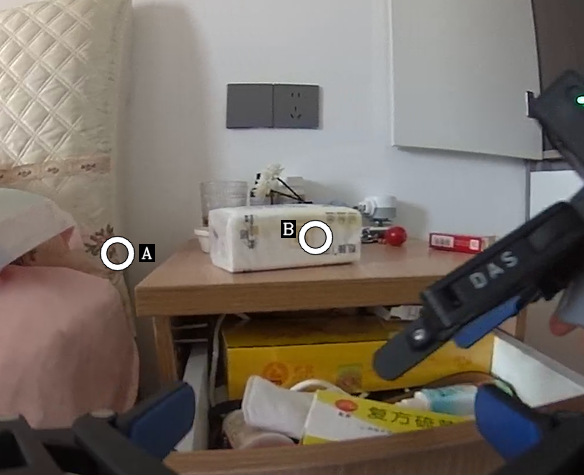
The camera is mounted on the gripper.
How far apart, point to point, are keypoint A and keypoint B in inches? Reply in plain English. About 15.5 in.
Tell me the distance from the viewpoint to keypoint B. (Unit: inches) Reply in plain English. I'd estimate 15.8 in.
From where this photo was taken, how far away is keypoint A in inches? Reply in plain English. 25.7 in.
